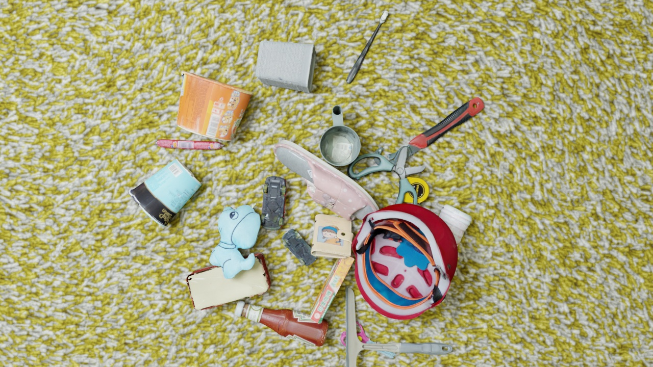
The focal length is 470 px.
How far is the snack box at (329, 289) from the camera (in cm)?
101.5
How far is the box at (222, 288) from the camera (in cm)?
101.1
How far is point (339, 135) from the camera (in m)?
0.95
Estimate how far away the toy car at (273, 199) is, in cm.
102.6
